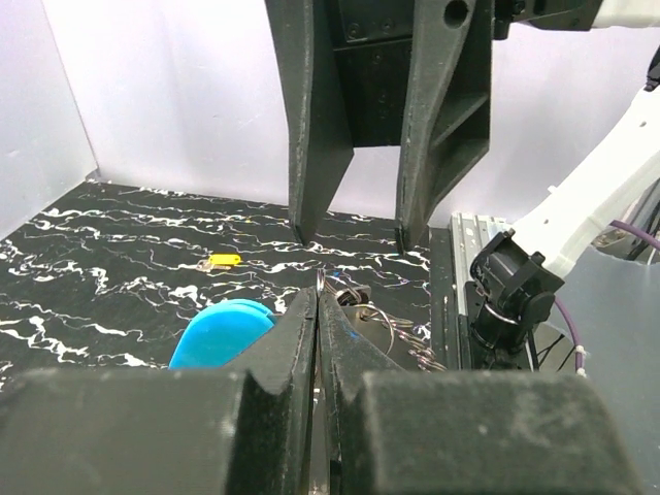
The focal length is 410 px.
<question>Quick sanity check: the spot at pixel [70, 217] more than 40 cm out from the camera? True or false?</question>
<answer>true</answer>
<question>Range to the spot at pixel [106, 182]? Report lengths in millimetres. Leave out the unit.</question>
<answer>829</answer>
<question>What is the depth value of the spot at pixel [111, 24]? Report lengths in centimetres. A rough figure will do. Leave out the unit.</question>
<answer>66</answer>
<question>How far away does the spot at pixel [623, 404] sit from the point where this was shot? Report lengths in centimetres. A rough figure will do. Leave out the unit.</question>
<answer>46</answer>
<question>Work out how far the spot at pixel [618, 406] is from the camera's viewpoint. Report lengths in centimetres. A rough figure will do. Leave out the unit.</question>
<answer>46</answer>
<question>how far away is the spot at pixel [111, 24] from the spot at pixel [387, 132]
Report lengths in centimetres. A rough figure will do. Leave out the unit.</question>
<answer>68</answer>
